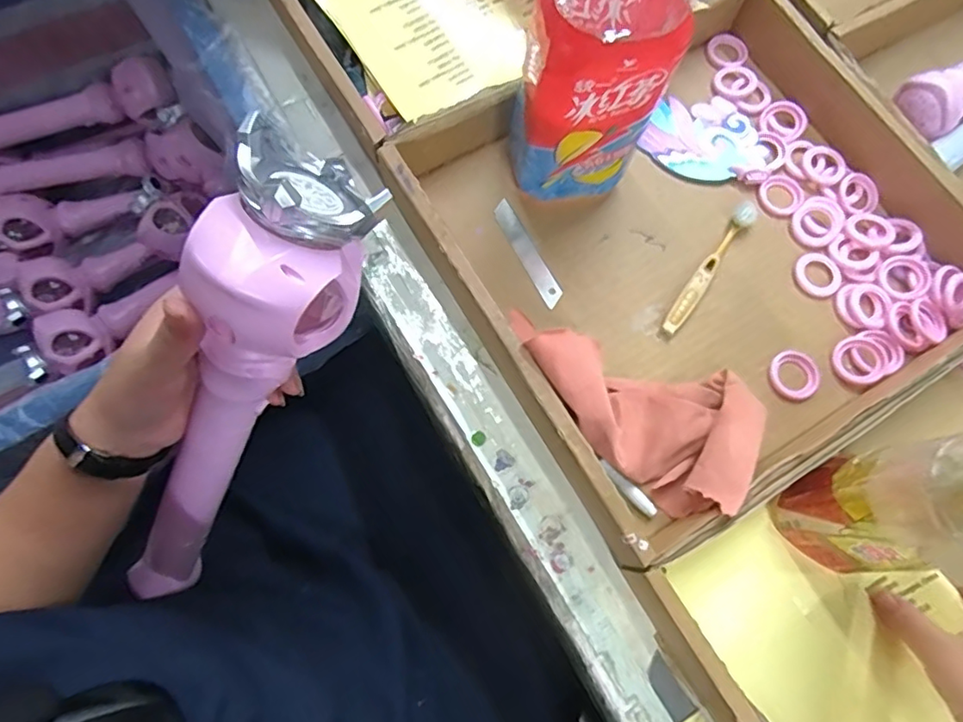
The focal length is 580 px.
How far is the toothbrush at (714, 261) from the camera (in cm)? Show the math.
Edges: (753, 203), (663, 334)
Physical span across the line of sight ~ 12.8 cm
Span in pixels = sqrt((753 - 663)**2 + (334 - 203)**2) = 159 px
Distance from the camera = focal length * physical span / span in pixels = 580 * 12.8 / 159 = 46.7 cm
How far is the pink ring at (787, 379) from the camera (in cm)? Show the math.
Edges: (767, 376), (820, 376)
Physical span across the line of sight ~ 4.1 cm
Span in pixels = 820 - 767 = 53 px
Distance from the camera = focal length * physical span / span in pixels = 580 * 4.1 / 53 = 44.9 cm
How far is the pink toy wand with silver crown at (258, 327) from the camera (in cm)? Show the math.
Edges: (332, 158), (130, 589)
Physical span across the line of sight ~ 29.1 cm
Span in pixels = sqrt((332 - 130)**2 + (589 - 158)**2) = 476 px
Distance from the camera = focal length * physical span / span in pixels = 580 * 29.1 / 476 = 35.5 cm
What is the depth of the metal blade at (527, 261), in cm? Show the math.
Edges: (498, 204), (557, 303)
Physical span across the line of sight ~ 9.2 cm
Span in pixels = sqrt((557 - 498)**2 + (303 - 204)**2) = 115 px
Distance from the camera = focal length * physical span / span in pixels = 580 * 9.2 / 115 = 46.4 cm
